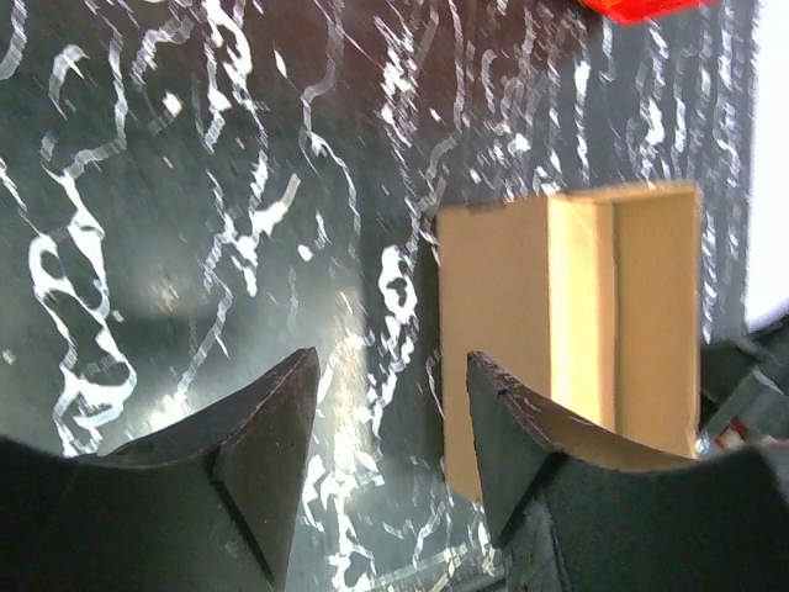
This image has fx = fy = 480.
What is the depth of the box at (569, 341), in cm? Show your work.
Physical size ≈ 13.9 cm
Edges: (442, 346), (698, 336)
Size in the image = √((698 − 442)² + (346 − 336)²) = 256 px
Distance = focal length × physical size ÷ size in the image = 480 × 13.9 ÷ 256 = 26.1 cm
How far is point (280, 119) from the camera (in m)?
0.242
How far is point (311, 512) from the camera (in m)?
0.260
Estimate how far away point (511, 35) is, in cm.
33.9
